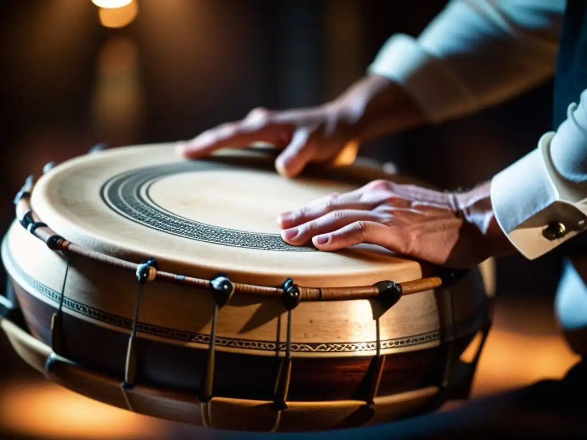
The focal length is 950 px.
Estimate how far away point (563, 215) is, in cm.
67.6
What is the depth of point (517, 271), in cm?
127.2
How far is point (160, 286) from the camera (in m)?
0.61
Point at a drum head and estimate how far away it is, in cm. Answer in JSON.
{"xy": [204, 215], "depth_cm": 68.9}
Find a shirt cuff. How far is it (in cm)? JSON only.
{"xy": [421, 78], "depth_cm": 88.7}
